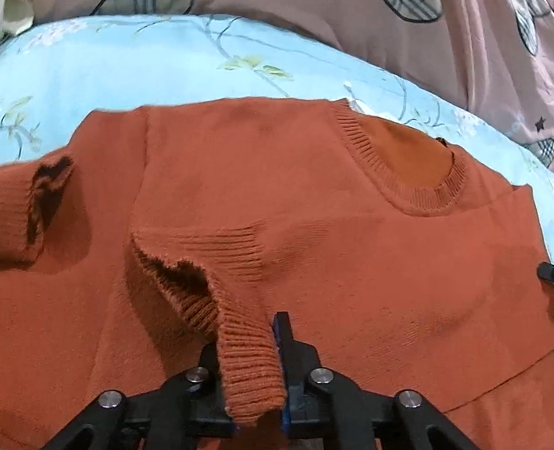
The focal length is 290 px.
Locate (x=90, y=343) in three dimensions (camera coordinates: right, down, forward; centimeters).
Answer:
(-7.8, 4.9, 9.5)

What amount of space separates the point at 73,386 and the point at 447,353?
0.201 meters

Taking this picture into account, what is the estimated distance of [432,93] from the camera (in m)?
0.383

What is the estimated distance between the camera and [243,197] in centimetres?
16.2

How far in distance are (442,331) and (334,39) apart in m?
0.359

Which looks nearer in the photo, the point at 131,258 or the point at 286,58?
the point at 131,258

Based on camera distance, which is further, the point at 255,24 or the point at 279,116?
the point at 255,24

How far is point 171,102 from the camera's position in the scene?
0.197m

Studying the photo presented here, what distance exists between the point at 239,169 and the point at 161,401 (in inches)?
5.39

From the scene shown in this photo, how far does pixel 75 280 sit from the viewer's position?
0.106m

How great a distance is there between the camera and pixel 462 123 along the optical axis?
0.371 metres

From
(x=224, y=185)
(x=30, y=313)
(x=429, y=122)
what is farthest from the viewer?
(x=429, y=122)

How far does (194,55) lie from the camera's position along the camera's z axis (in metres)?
0.235

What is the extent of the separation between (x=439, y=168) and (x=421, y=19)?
0.229 meters

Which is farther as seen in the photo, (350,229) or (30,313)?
(350,229)

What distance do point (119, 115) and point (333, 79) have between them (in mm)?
227

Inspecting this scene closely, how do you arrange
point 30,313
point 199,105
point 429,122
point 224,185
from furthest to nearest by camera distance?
point 429,122, point 199,105, point 224,185, point 30,313

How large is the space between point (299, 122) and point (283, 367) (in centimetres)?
18.5

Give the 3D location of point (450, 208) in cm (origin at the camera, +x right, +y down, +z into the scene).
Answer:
(16.5, -1.8, 23.9)

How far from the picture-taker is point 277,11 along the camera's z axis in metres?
0.289

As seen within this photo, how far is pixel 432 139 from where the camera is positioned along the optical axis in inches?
10.47

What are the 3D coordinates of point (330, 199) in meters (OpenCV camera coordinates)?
(0.034, -0.017, 0.183)

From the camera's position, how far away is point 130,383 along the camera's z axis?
9.2cm
